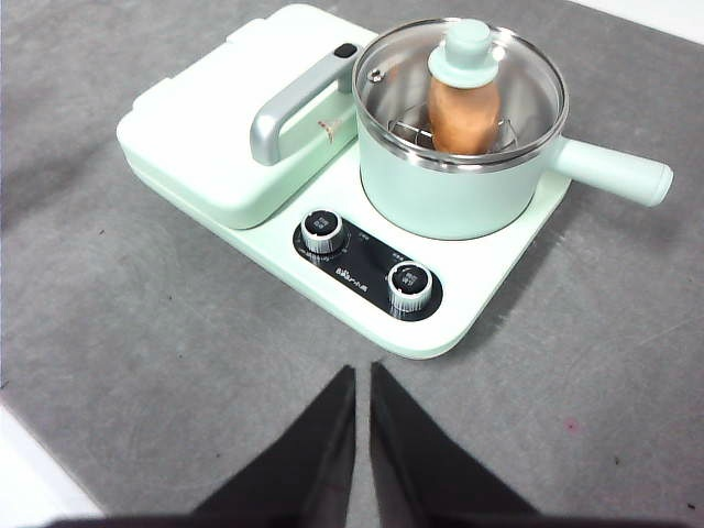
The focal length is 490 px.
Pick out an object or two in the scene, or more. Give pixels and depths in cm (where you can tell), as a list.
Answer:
- orange-brown potato (462, 119): 36.8 cm
- steamer (451, 199): 35.9 cm
- glass lid (469, 56)

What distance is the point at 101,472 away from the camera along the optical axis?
1.200ft

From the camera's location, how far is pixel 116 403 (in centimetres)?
39.3

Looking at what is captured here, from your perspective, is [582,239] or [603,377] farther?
[582,239]

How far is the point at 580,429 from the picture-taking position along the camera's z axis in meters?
0.373

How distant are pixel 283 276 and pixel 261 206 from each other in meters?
0.060

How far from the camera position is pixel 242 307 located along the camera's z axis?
43.6 centimetres

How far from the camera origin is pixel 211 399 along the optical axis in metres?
0.392

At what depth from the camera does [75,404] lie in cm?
39.4

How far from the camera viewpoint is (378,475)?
0.352ft

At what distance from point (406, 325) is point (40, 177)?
1.407 feet

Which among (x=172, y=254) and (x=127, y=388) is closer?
(x=127, y=388)

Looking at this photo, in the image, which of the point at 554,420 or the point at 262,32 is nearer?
the point at 554,420

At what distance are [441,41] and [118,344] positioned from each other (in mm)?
370

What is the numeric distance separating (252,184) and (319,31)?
206 mm

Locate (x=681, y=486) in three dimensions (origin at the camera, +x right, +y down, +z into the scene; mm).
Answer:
(226, 159, 350)

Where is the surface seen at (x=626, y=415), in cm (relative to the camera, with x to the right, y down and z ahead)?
(20.1, 11.6, 37.8)

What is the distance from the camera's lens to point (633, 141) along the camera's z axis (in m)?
0.530
